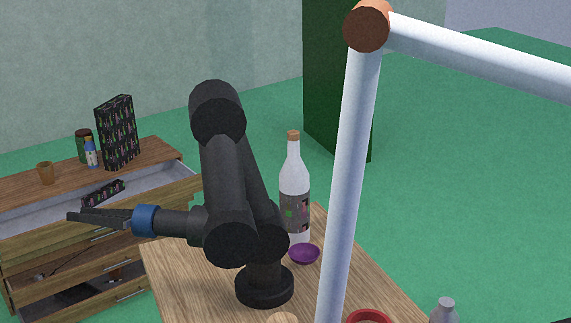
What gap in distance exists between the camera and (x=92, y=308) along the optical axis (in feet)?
7.288

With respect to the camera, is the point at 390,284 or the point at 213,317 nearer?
the point at 213,317

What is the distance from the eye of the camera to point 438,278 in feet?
7.911

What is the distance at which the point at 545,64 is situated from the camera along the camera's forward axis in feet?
2.138

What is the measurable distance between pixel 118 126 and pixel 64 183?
32.2 cm

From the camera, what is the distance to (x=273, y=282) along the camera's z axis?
1197 millimetres

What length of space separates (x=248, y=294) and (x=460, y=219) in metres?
1.915

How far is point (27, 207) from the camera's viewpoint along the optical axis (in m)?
2.224

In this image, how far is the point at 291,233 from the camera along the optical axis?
54.27 inches

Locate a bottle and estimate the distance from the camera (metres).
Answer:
(295,192), 1.325 metres

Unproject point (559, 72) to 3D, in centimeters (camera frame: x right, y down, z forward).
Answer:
(32.3, -10.5, 64.7)

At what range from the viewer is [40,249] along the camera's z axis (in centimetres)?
211.9

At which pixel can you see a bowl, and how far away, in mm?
(304, 253), 1360 mm

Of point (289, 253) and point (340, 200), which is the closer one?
point (340, 200)

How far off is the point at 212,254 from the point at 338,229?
0.890ft

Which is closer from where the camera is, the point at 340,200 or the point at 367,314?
the point at 340,200

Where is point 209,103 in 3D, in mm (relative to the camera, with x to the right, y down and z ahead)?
(-134, -102, 969)

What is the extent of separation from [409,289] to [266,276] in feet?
4.384

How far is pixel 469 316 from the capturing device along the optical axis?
2.193 meters
